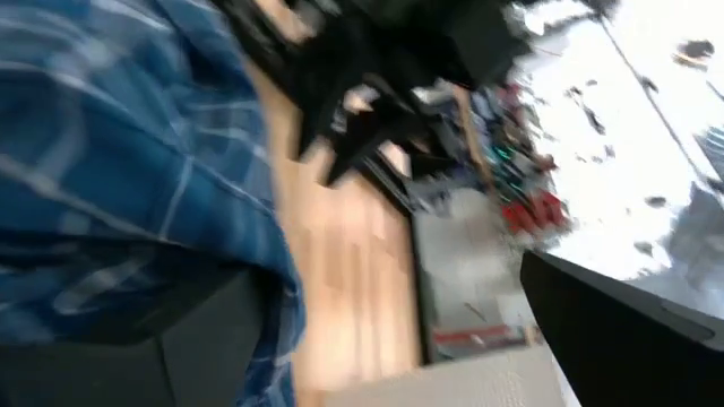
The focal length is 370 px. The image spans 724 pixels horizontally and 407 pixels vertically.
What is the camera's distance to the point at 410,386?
1.064 ft

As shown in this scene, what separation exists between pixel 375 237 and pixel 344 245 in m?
0.103

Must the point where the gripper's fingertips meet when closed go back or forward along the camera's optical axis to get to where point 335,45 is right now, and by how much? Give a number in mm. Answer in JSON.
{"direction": "forward", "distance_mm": 121}

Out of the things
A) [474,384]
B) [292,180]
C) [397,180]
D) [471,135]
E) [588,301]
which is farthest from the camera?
[471,135]

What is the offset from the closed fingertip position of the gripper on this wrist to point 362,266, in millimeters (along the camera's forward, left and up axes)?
(396, 8, -65)

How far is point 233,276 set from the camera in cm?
7.9

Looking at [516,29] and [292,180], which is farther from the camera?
[292,180]

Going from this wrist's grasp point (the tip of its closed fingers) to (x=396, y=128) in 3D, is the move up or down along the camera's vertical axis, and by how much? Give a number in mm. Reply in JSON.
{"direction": "up", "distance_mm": 70}

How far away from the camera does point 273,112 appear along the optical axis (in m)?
0.425

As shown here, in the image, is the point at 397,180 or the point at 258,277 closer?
the point at 258,277

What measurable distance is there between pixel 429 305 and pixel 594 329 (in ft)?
2.020

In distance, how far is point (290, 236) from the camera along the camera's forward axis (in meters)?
0.385

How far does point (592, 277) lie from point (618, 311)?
0.55 inches

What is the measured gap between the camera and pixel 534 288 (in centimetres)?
9.6

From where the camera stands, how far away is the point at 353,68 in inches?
8.64

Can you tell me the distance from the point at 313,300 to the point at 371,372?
0.135m

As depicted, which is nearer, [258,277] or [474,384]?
[258,277]

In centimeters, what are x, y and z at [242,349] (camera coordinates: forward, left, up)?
(8.5, 2.7, -3.4)

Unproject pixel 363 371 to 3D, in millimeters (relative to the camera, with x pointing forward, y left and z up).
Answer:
(432, -4, -197)

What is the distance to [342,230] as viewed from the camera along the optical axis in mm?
489

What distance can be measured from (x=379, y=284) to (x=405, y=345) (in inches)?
4.23

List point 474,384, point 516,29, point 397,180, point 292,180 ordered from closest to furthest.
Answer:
point 516,29 < point 474,384 < point 292,180 < point 397,180

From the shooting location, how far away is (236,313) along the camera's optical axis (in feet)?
0.264

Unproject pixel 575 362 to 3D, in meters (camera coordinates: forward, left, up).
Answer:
(0.082, -0.048, -0.035)

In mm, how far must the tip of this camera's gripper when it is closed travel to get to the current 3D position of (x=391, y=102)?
173

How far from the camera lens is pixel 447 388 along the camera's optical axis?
1.004ft
